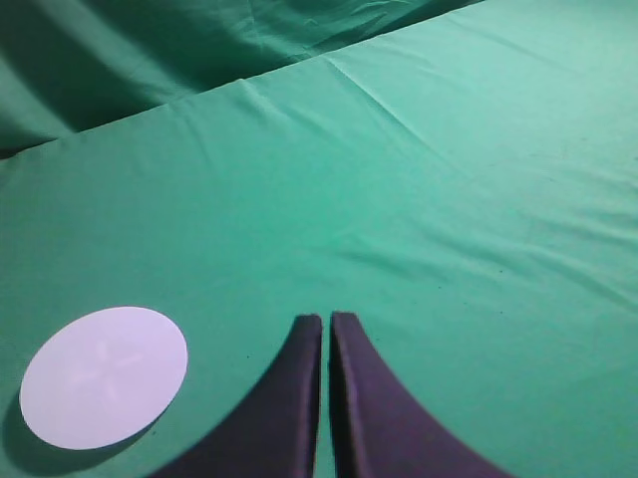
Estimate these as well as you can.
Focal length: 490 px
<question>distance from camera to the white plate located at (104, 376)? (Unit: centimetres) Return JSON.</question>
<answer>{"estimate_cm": 37.2}</answer>
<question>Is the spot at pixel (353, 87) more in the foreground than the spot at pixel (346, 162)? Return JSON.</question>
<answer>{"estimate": false}</answer>
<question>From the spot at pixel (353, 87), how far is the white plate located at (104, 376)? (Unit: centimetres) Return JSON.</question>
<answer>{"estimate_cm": 46.8}</answer>
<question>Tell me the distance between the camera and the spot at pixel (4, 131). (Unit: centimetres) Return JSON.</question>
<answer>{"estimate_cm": 63.4}</answer>
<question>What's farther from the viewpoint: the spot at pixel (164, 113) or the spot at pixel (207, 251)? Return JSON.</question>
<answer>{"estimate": "spot at pixel (164, 113)"}</answer>
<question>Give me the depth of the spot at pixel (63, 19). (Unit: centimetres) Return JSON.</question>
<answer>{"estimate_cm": 60.7}</answer>
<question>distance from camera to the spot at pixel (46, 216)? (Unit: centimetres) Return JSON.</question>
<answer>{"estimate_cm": 54.3}</answer>
